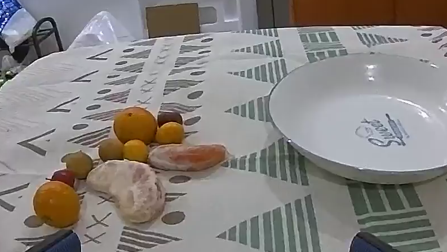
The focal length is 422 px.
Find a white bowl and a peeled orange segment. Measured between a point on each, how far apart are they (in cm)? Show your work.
White bowl: pixel (378, 118), depth ≈ 39.7 cm
Peeled orange segment: pixel (188, 157), depth ≈ 36.8 cm
Gap across the image ≈ 19.0 cm
Depth gap = 39.7 - 36.8 = 2.9 cm
Distance = sqrt(gap across the image^2 + depth gap^2) = sqrt(19.0^2 + 2.9^2) = 19.2 cm
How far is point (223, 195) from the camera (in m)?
0.341
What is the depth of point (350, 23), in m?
0.814
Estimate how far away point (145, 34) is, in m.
1.916
